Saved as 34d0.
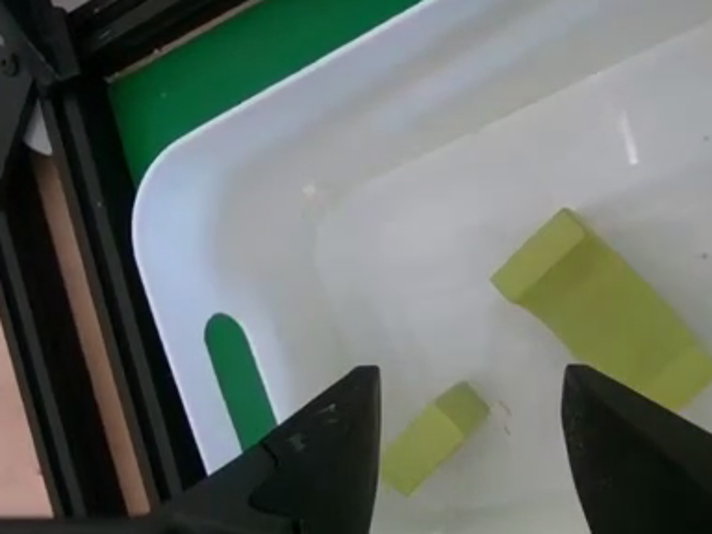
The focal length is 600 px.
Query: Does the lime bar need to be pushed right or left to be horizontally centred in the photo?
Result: Left.
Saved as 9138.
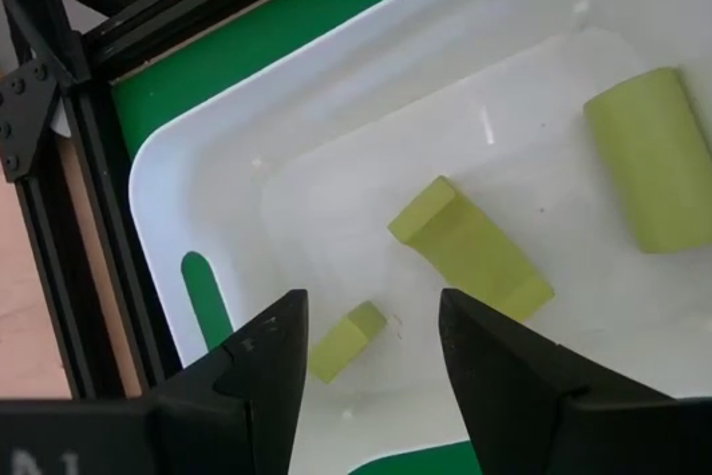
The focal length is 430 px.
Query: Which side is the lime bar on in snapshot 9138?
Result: Right.
